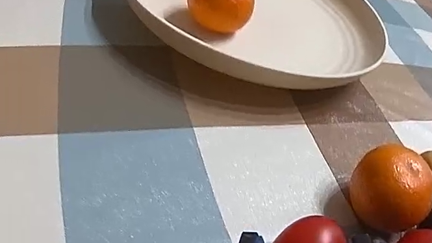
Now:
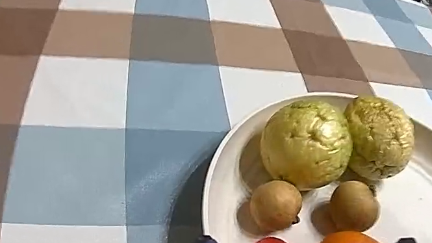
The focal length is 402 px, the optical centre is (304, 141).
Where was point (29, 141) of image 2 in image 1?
out of view
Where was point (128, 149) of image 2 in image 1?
out of view
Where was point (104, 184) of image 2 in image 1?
out of view
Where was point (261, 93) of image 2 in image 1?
out of view
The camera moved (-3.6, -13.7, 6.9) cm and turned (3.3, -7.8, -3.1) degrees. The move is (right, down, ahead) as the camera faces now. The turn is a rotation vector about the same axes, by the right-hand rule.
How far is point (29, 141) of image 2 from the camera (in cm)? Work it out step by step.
In image 1: out of view, so can't triangulate
Depth by eye ≈ 18.3 cm
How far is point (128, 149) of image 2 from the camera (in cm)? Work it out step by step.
In image 1: out of view, so can't triangulate
Depth by eye ≈ 20.6 cm
